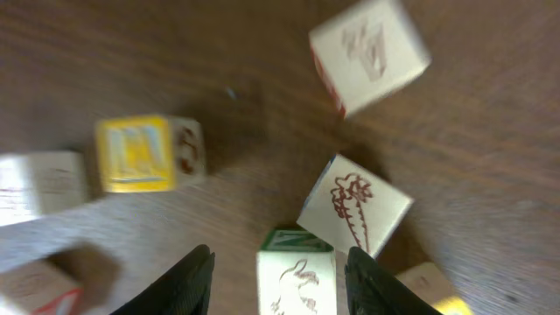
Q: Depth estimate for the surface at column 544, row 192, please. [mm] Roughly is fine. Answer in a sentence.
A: Along the camera's viewing axis, the surface at column 544, row 192 is 122 millimetres out.
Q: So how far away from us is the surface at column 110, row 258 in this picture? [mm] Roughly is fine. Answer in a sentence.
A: Judging by eye, the surface at column 110, row 258 is 159 millimetres from the camera.
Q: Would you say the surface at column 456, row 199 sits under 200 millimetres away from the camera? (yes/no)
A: Yes
